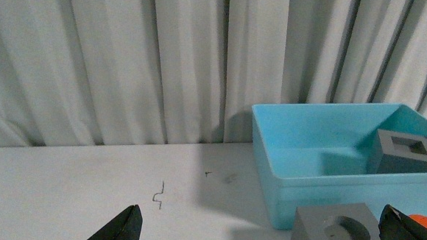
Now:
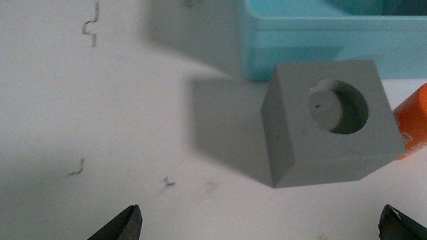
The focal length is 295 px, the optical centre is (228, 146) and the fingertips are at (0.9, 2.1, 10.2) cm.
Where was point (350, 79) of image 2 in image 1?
[351, 215]
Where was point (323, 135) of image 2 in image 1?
out of view
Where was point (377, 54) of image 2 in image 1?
[367, 202]
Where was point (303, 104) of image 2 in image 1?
[321, 232]
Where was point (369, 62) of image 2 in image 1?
[362, 204]
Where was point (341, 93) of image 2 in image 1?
[348, 227]
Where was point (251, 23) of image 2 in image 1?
[276, 183]
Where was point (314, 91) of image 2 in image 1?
[328, 225]
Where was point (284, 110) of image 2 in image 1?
[308, 235]
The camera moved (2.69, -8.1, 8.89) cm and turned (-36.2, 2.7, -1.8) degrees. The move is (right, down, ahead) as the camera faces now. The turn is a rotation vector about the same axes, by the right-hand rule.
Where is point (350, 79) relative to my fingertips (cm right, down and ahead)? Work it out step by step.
In image 1: (351, 215)
Lens distortion: small
With the camera's turn undone = (351, 215) rotated by (36.2, -2.7, 1.8) degrees = (341, 25)
Shift in y = 25 - 79 = -54 px
Pixels from centre = 25 - 146 = -121 px
Depth = (focal length * move down - pixels from centre * move ahead) / shift = (295 * (-8.1) - (-121) * 8.89) / (-54) = (-2389.5 - (-1075.69)) / (-54) = -1313.81 / (-54) = 24.3 cm
Right of the camera ≈ 10.2 cm
Down from the camera ≈ -5.5 cm
Offset = (right, down, depth) - fingertips = (10.2, -5.5, 24.3) - (0.9, 2.1, 10.2) = (9.3, -7.6, 14.1) cm
Would the fingertips close on that exact spot? no
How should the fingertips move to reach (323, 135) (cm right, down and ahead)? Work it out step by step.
In image 1: out of view, so can't triangulate
Depth by eye ≈ 22.3 cm
Right of the camera = (x - centre x) * depth / focal length = (323 - 228) * 22.3 / 295 = 7.2 cm
Down from the camera = (y - centre y) * depth / focal length = (135 - 146) * 22.3 / 295 = -0.8 cm
Offset = (right, down, depth) - fingertips = (7.2, -0.8, 22.3) - (0.9, 2.1, 10.2) = (6.3, -2.9, 12.1) cm
Would the fingertips close on that exact spot? no
